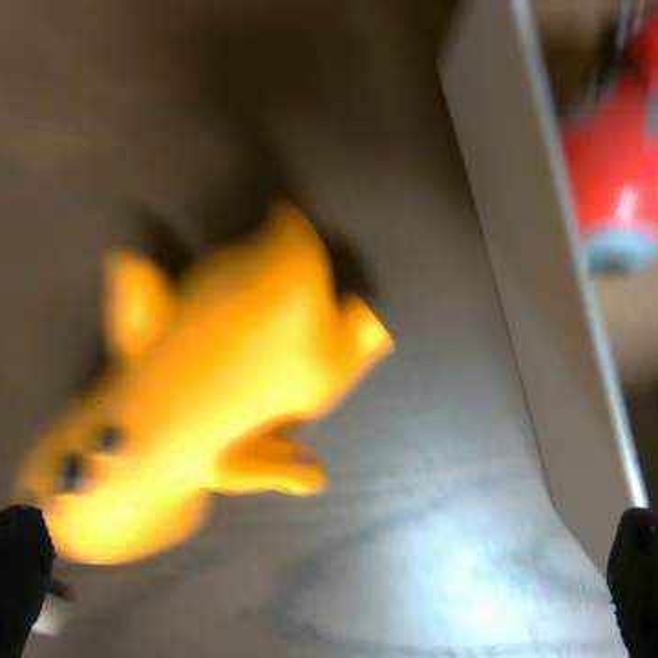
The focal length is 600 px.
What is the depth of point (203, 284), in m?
0.187
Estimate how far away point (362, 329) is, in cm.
20.0
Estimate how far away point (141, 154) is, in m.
0.234
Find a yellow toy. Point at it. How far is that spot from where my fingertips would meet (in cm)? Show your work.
Where the fingertips would meet: at (315, 539), depth: about 9.5 cm
Yellow toy: at (240, 346), depth: about 18.0 cm
Forward = object depth - fingertip depth = 18.0 - 9.5 = 8.5 cm
Right of the fingertips: about -2.3 cm
Down from the fingertips: about -2.9 cm
Total distance = sqrt(forward^2 + right^2 + down^2) = sqrt(8.5^2 + (-2.3)^2 + (-2.9)^2) = 9.3 cm
